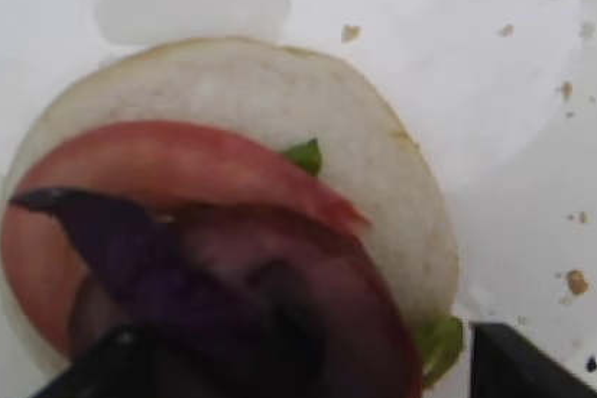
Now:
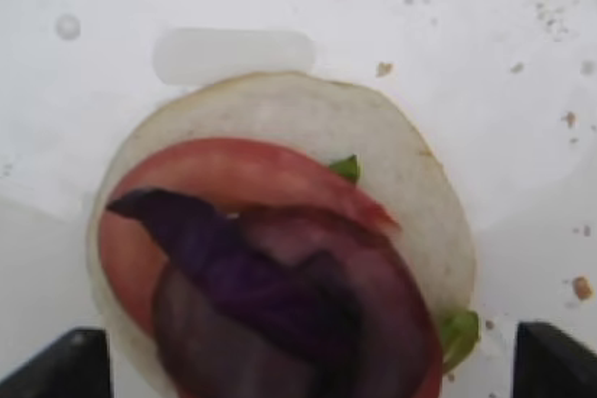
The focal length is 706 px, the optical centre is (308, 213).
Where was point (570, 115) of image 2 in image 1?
[566, 85]
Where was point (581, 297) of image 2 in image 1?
[576, 292]
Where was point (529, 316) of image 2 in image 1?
[517, 315]
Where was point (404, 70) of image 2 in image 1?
[372, 34]
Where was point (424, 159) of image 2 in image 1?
[398, 142]
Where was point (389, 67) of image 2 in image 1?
[356, 30]
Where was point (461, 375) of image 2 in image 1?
[441, 382]
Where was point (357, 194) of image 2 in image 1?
[319, 187]
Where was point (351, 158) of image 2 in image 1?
[312, 142]
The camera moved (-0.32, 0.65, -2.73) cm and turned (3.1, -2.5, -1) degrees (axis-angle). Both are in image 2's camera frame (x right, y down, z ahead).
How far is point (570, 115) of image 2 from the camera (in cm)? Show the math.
Same point in image 1: (566, 85)
Lens distortion: small
With the camera's turn undone = (566, 85) rotated by (-3.1, 2.5, 1) degrees = (601, 127)
Disparity in x = 601 − 570 = 31 px
Pixels from centre = 601 − 308 = 293 px
Depth = (focal length × move right − pixels from centre × move ahead) ÷ disparity = (706 × (-0.32) − 293 × (-2.73)) ÷ 31 = (-225.92 − (-799.89)) ÷ 31 = 573.97 ÷ 31 = 18.5 cm
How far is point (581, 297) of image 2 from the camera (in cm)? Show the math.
Same point in image 1: (576, 292)
Lens distortion: small
With the camera's turn undone = (576, 292) rotated by (-3.1, 2.5, 1) degrees = (612, 338)
Disparity in y = 338 − 297 = 41 px
Pixels from centre = 338 − 213 = 125 px
Depth = (focal length × move down − pixels from centre × move ahead) ÷ disparity = (706 × 0.65 − 125 × (-2.73)) ÷ 41 = (458.9 − (-341.25)) ÷ 41 = 800.15 ÷ 41 = 19.5 cm
